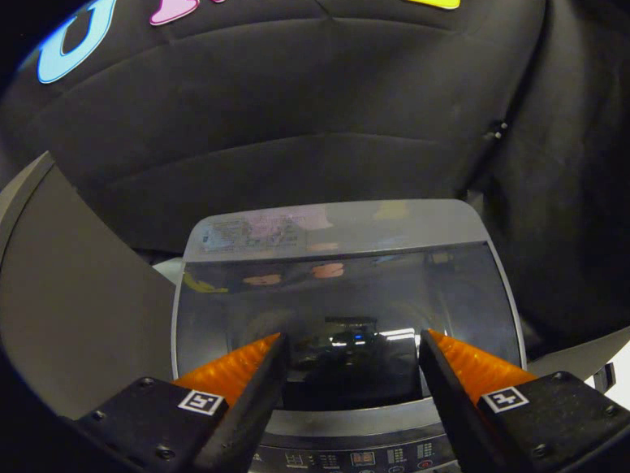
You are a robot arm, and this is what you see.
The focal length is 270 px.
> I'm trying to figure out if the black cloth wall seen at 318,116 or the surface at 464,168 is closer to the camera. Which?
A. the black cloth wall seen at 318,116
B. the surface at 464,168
A. the black cloth wall seen at 318,116
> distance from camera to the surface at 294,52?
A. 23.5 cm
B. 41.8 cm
B. 41.8 cm
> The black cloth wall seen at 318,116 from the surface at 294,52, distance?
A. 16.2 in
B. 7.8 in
B. 7.8 in
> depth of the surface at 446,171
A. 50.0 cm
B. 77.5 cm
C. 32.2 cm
B. 77.5 cm
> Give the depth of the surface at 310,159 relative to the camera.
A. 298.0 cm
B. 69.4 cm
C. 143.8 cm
B. 69.4 cm
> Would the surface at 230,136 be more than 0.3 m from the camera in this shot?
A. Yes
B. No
A. Yes
